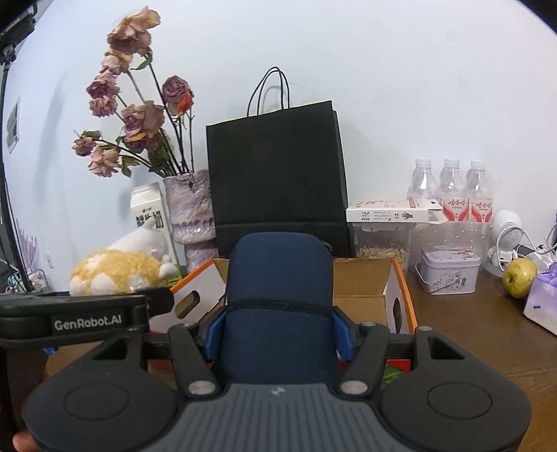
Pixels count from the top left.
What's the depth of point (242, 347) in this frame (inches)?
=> 4.4 inches
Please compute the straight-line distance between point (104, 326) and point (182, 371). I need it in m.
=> 0.079 meters
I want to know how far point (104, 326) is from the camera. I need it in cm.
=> 10.9 centimeters
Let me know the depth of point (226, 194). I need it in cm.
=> 48.0 centimeters
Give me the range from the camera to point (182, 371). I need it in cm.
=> 6.3 centimeters
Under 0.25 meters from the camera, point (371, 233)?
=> no
